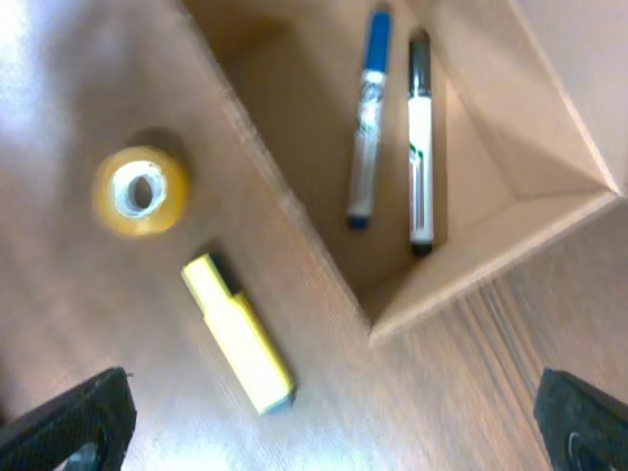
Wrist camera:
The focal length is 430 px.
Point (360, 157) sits 11.1 inches from the camera.
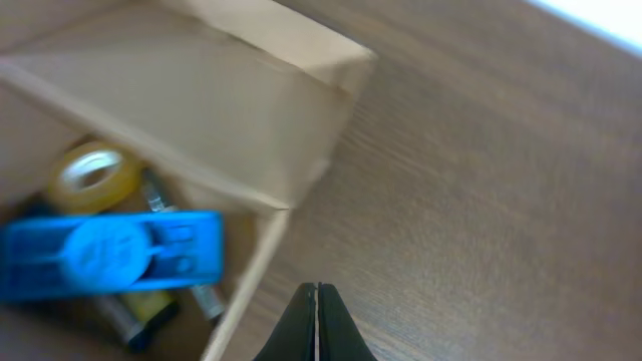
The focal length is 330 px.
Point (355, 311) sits 10.6 inches from the camera.
